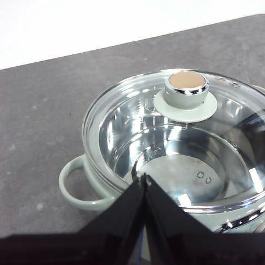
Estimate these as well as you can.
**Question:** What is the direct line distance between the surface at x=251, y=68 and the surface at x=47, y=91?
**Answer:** ~0.51 m.

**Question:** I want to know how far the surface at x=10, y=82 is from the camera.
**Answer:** ~0.65 m.

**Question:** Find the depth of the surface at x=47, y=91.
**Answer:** ~0.62 m.

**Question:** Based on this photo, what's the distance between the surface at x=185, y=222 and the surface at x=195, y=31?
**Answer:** ~0.86 m.

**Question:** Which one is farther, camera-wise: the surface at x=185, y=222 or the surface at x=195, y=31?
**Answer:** The surface at x=195, y=31.

